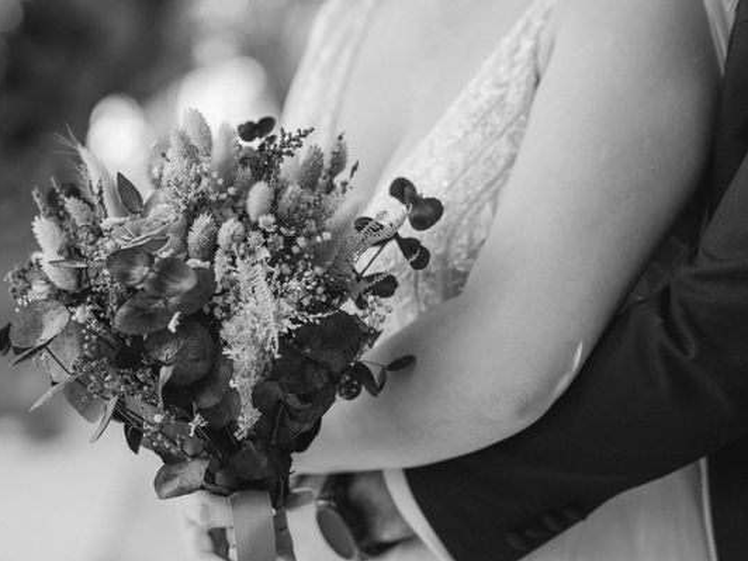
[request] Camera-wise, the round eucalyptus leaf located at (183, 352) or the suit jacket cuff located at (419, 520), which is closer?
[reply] The round eucalyptus leaf.
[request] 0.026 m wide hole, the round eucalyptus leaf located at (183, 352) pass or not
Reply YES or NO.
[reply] NO
